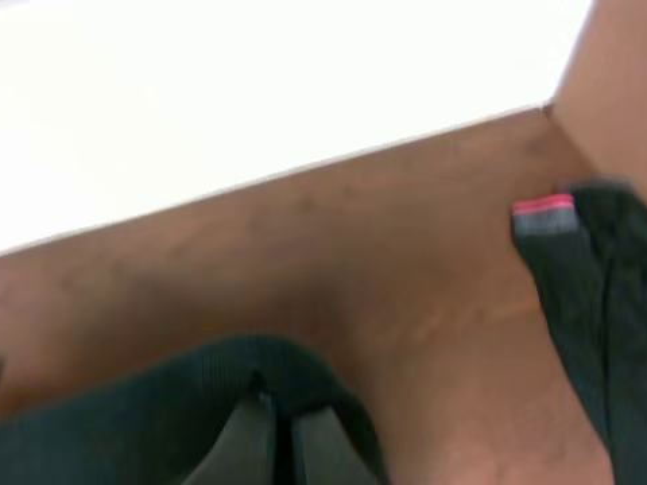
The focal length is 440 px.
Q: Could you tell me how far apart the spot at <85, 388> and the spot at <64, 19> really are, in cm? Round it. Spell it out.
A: forty-nine centimetres
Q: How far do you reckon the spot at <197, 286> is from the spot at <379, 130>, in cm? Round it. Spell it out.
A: forty centimetres
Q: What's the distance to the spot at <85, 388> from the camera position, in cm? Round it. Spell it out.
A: sixty centimetres
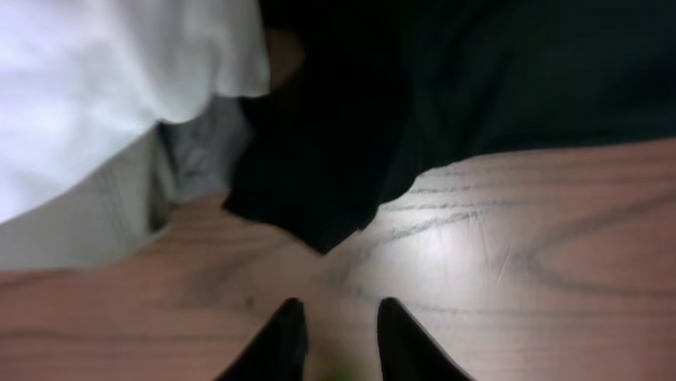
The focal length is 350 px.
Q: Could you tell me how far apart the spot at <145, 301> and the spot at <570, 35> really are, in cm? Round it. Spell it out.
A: twenty-nine centimetres
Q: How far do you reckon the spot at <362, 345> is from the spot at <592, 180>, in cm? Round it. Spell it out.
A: seventeen centimetres
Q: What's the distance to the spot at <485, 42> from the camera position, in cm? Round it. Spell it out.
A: fifteen centimetres
